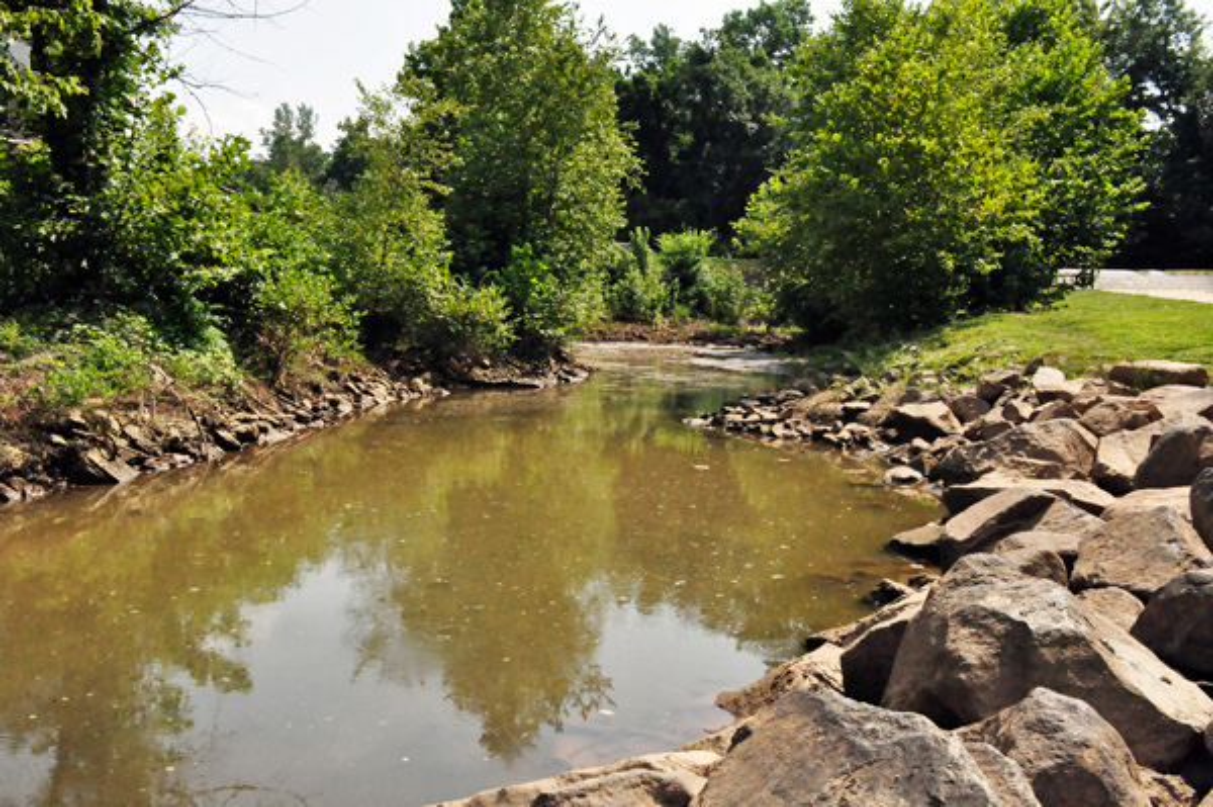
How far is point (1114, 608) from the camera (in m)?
5.457
